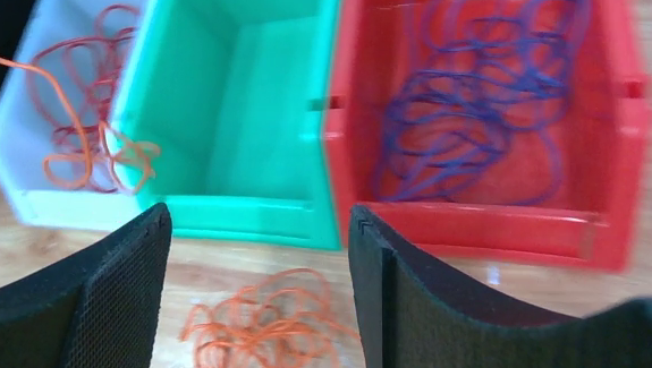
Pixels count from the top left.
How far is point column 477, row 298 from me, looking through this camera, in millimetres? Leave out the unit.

83

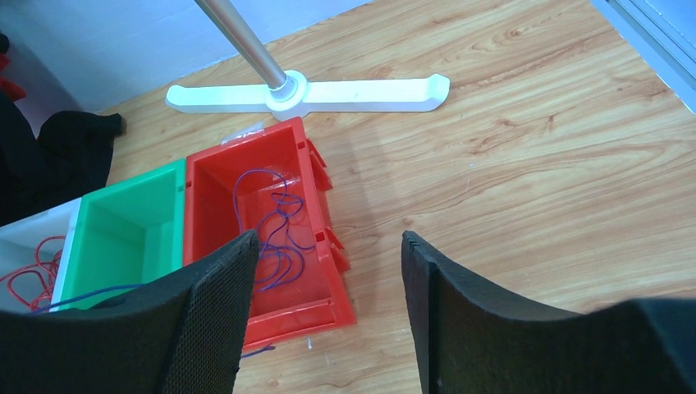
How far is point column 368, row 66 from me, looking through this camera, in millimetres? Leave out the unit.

435

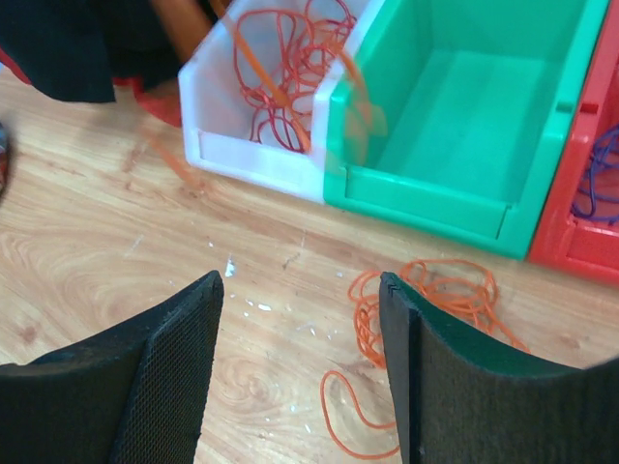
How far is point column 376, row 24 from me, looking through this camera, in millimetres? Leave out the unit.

250

